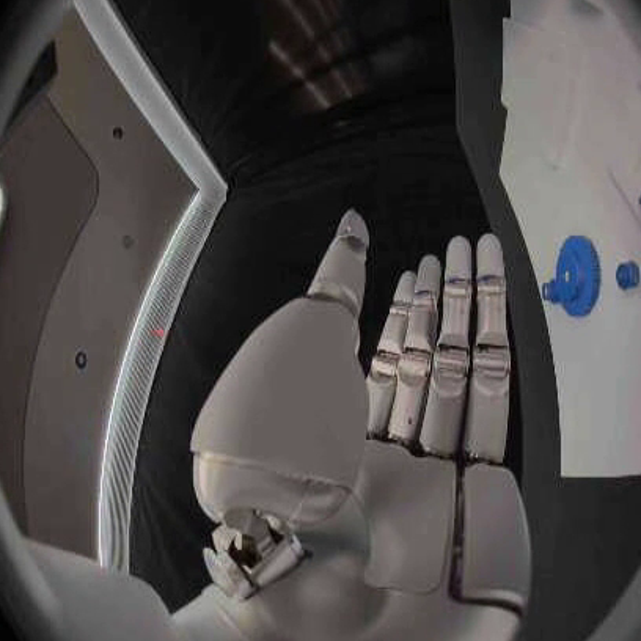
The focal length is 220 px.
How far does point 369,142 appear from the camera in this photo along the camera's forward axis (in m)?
1.081

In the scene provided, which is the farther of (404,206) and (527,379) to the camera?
(404,206)

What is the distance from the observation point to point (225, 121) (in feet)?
4.032

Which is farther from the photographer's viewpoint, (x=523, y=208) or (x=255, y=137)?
(x=255, y=137)

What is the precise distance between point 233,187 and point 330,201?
3.782 feet

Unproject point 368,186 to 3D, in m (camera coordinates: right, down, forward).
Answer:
(0.229, -0.534, 0.958)

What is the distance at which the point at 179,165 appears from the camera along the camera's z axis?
131.0 centimetres

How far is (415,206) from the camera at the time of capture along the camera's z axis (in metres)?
0.800

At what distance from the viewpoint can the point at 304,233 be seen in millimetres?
1039

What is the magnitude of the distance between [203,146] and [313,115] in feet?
3.211

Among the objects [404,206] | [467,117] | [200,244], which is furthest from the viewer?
[200,244]

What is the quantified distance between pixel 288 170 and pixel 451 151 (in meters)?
1.047

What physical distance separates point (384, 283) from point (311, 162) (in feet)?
3.042

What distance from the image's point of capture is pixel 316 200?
109.1 centimetres

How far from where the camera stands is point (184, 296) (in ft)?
4.634

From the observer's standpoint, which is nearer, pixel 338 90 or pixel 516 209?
pixel 516 209

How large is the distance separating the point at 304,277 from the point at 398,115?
0.928 m

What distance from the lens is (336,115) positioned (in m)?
1.058

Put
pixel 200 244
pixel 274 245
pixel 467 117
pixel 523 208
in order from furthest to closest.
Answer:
pixel 200 244, pixel 274 245, pixel 467 117, pixel 523 208

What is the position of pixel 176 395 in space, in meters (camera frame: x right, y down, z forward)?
(-0.864, 0.356, 1.098)

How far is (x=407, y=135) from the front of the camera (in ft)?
3.187

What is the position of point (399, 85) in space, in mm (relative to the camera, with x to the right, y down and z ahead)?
(399, -1009, 818)

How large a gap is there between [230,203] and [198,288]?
64.6cm
